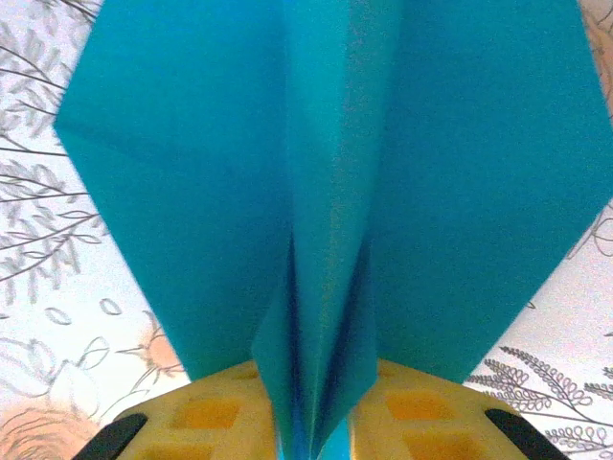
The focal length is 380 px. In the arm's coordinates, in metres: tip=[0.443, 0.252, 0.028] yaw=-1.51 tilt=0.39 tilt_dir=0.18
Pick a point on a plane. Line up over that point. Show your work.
Plane: at (326, 192)
Going straight down, the gripper lands at: (314, 372)
Gap right in the picture ≈ 0.004 m
Gap up in the picture ≈ 0.044 m
Picture right, in the arm's axes = (cos(yaw), sin(yaw)) = (cos(-1.51), sin(-1.51)) = (0.061, -0.998)
Picture up, in the arm's axes = (-sin(yaw), cos(yaw)) = (0.998, 0.061)
Move = gap right * picture right + gap up * picture up = 0.004 * (0.061, -0.998) + 0.044 * (0.998, 0.061) = (0.044, -0.001) m
Target = tip + move = (0.443, 0.252) + (0.044, -0.001) = (0.487, 0.251) m
Length of the move = sqrt(0.044^2 + (-0.001)^2) = 0.044 m
Already lined up (within 0.02 m)? 0.044 >= 0.02, so no
